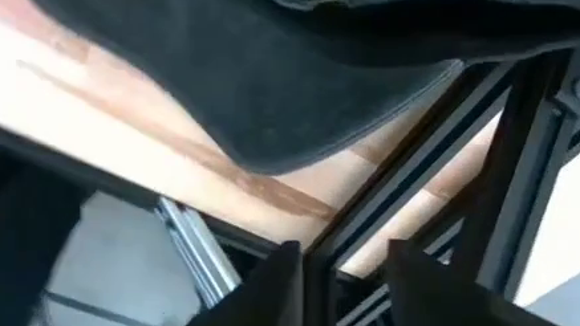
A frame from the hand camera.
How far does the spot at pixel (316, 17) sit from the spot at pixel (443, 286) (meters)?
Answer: 0.141 meters or so.
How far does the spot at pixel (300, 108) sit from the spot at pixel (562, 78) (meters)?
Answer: 0.105 meters or so.
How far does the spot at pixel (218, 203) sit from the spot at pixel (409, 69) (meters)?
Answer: 0.170 meters or so.
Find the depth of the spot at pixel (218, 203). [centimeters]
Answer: The depth is 29.3 centimeters.
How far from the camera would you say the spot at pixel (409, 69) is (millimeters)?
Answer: Its depth is about 166 millimeters.
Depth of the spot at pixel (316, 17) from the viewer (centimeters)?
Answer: I'd say 18.7 centimeters.
